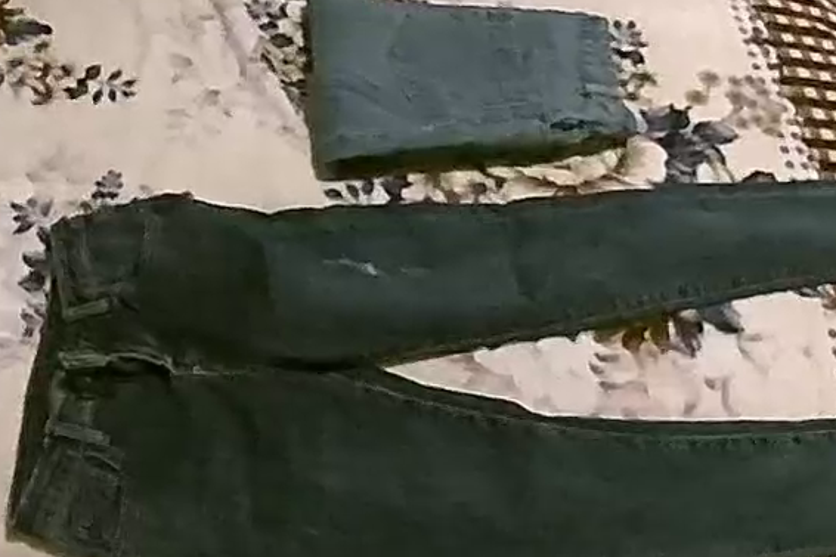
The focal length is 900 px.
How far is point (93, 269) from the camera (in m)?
0.803
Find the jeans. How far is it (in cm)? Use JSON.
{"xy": [214, 426], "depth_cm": 73.7}
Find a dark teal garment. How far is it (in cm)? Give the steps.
Pixel: (411, 84)
Opposite edges: (307, 81), (617, 76)
Apparent size = √((617 - 307)² + (81 - 76)²) = 310 px
Actual size ≈ 31.0 cm
Depth = focal length × actual size / apparent size = 900 × 31.0 / 310 = 90.0 cm
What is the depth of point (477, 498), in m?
0.711
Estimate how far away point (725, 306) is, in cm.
76.0
